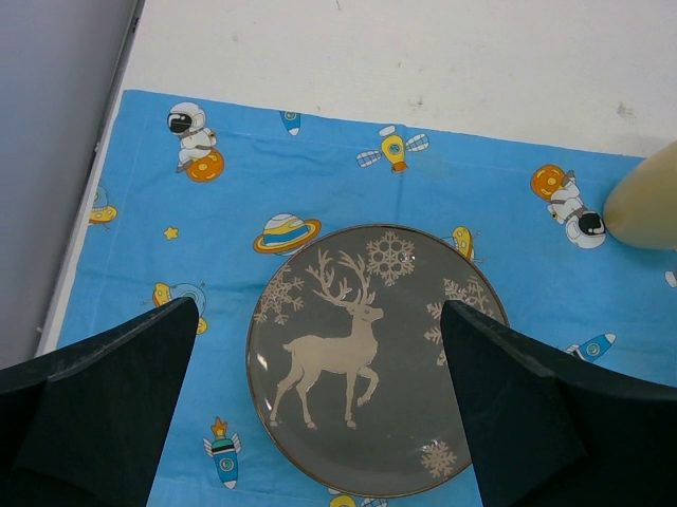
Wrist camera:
Determine if the grey reindeer plate @ <366, 359> is positioned left of the end effector.
No

What's the distance to the grey reindeer plate @ <366, 359> from the camera position? Give it in inches. Tell me briefly.
The distance between the lens and the grey reindeer plate @ <366, 359> is 13.4 inches.

